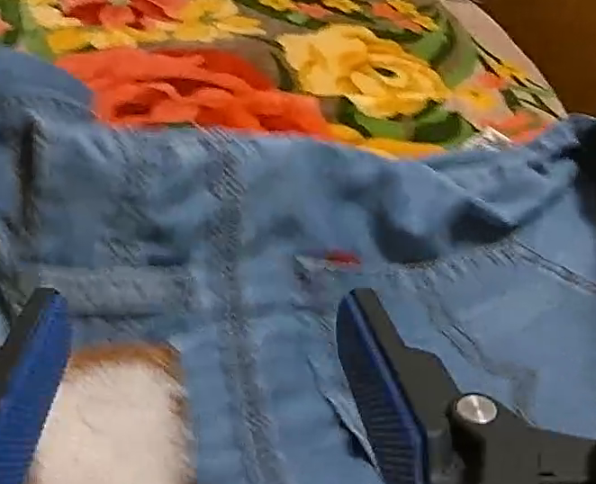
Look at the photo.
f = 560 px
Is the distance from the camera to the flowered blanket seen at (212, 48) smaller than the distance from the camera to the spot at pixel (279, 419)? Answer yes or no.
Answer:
No.
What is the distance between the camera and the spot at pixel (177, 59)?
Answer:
Roughly 813 mm.
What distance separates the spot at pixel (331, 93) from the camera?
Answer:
Roughly 858 mm.
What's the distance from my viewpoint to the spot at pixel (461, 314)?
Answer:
Roughly 251 mm.
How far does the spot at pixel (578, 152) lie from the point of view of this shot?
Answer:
Roughly 314 mm.
